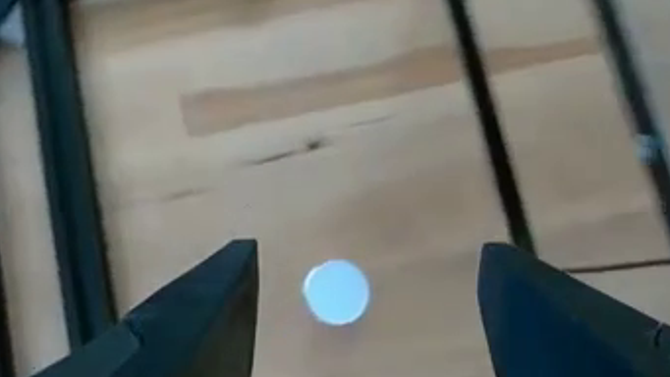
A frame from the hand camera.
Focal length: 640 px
Along the viewing direction, how far away is the point at (460,50)?
About 35.0 centimetres.
How far back from the lens is the point at (6,85)?
About 33.0 centimetres.
Give me the depth of the point at (586,148).
About 34.5 centimetres.
How far away from the viewer does the point at (639,372) sit?
About 6.6 centimetres.
Between the point at (639,372) and the point at (166,226), what's the distance?
About 29.0 centimetres.
